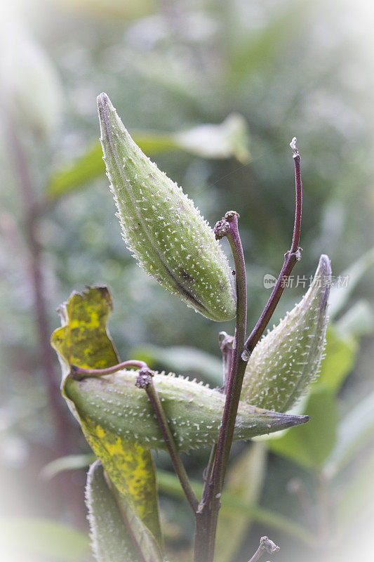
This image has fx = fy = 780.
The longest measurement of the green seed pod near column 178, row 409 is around 3.6 in.
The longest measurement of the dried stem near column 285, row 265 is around 3.2 in.
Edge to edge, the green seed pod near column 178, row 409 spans 1.1 in.
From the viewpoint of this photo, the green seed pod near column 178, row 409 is 11.7 in away.
